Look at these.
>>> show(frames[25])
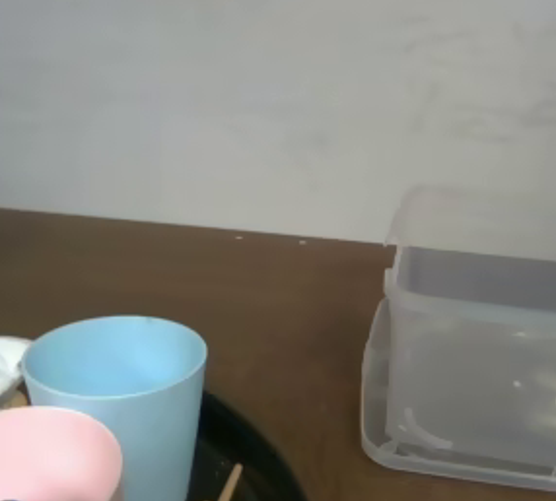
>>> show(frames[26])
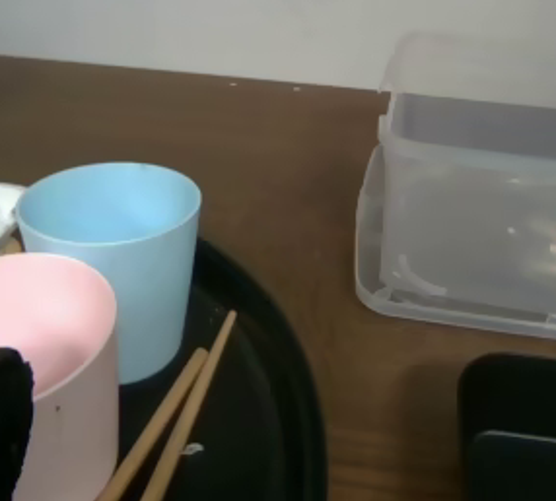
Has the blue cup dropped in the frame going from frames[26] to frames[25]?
yes
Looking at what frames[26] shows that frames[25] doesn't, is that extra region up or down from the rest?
down
